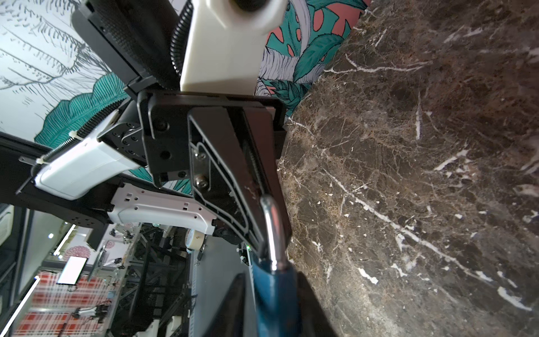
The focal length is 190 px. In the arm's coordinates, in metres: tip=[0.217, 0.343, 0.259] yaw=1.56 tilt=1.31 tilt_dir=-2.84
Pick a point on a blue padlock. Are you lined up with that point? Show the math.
Blue padlock: at (273, 294)
Spot straight below the gripper: (424, 316)
Gap right in the image ~ 0.018 m (measured in the arm's xy plane; from this camera angle, the point appears left of the landing spot)
Gap up in the image ~ -0.008 m (measured in the arm's xy plane; from this camera angle, the point appears above the landing spot)
Image right, in the arm's axes = (cos(yaw), sin(yaw)) = (cos(1.56), sin(1.56)) = (0.011, 1.000)
Image up, in the arm's axes = (-sin(yaw), cos(yaw)) = (-1.000, 0.011)
Move = gap right * image right + gap up * image up = 0.018 * (0.011, 1.000) + (-0.008) * (-1.000, 0.011) = (0.008, 0.018) m
New position = tip + move = (0.217, 0.343) + (0.008, 0.018) = (0.225, 0.361) m
Distance to move = sqrt(0.008**2 + 0.018**2) = 0.01970 m
Lined up (within 0.02 m)? 0.01970 < 0.02, so yes
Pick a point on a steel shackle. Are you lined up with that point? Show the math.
Steel shackle: at (271, 228)
Spot straight below the gripper: (424, 316)
Gap right in the image ~ 0.025 m (measured in the arm's xy plane; from this camera angle, the point appears left of the landing spot)
Gap up in the image ~ 0.013 m
Image right, in the arm's axes = (cos(yaw), sin(yaw)) = (cos(1.56), sin(1.56)) = (0.011, 1.000)
Image up, in the arm's axes = (-sin(yaw), cos(yaw)) = (-1.000, 0.011)
Move = gap right * image right + gap up * image up = 0.025 * (0.011, 1.000) + 0.013 * (-1.000, 0.011) = (-0.013, 0.025) m
New position = tip + move = (0.217, 0.343) + (-0.013, 0.025) = (0.204, 0.368) m
Distance to move = sqrt((-0.013)**2 + 0.025**2) = 0.028 m
Lined up (within 0.02 m)? 0.028 >= 0.02, so no
